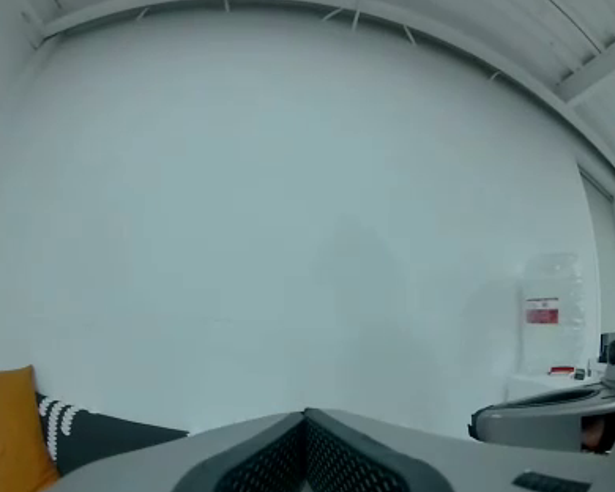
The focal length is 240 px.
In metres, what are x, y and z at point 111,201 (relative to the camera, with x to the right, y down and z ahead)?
(-0.715, -0.191, 0.742)

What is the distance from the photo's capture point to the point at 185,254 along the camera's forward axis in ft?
2.40

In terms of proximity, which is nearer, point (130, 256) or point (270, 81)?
point (130, 256)

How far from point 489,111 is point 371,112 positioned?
86.9 centimetres

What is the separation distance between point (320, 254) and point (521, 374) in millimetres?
1004

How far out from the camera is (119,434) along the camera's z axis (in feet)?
1.62

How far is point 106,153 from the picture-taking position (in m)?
0.79

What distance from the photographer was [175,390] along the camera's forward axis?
0.61 metres

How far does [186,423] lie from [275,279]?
0.56 m

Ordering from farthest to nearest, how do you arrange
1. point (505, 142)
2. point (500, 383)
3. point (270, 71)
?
point (505, 142)
point (270, 71)
point (500, 383)

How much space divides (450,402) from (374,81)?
4.808ft

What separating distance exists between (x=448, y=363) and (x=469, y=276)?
1.179 ft

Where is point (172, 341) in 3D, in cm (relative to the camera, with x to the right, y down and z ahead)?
(-43.0, 28.8, 65.1)

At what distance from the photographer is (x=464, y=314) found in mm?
807

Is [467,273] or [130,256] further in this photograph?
[467,273]

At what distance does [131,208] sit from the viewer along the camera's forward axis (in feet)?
2.44

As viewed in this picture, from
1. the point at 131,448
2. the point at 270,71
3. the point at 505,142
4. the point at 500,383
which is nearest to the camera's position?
the point at 131,448

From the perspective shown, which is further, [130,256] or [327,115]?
[327,115]

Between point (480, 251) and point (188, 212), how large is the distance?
1151 mm

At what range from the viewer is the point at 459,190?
3.146ft

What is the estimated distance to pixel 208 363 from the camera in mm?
648

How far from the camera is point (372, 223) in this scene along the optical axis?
0.85 metres

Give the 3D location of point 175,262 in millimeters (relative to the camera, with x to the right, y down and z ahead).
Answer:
(-428, 43, 719)
